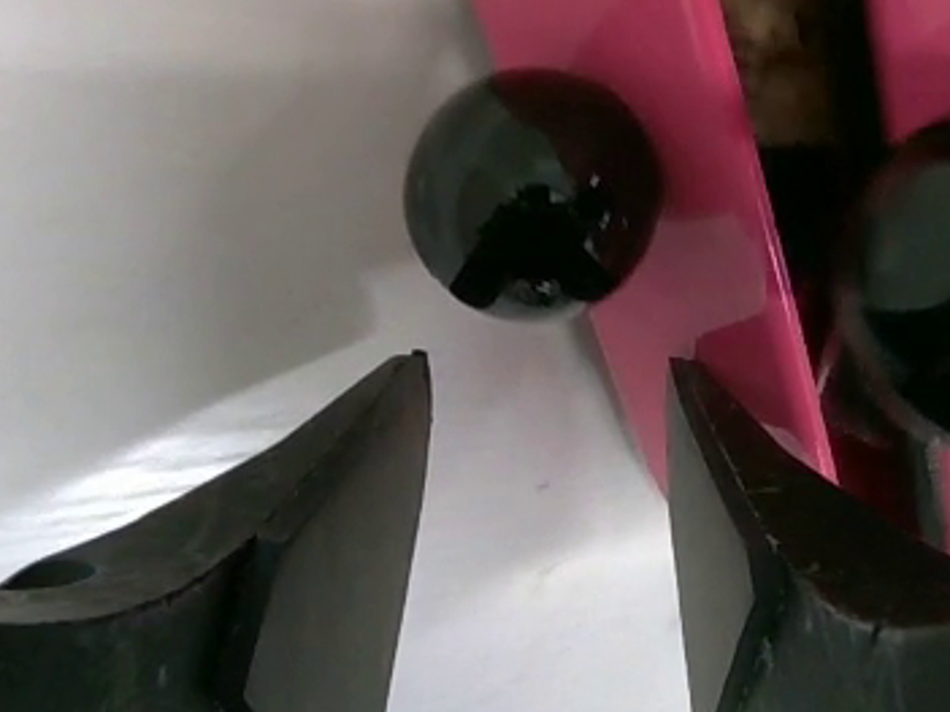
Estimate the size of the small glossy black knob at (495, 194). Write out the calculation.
Real size ≈ 2.9 cm
Edge pixels: (404, 194), (659, 194)
Size in the image = 659 − 404 = 255 px
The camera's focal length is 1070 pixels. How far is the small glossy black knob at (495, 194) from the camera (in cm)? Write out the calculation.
Distance from the camera = focal length × real size / size in the image = 1070 × 2.9 / 255 = 12.2 cm
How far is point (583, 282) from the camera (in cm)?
11.9
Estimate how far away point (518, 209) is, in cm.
11.5
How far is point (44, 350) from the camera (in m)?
0.13
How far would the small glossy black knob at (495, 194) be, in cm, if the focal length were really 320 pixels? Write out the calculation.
Distance from the camera = focal length × real size / size in the image = 320 × 2.9 / 255 = 3.6 cm
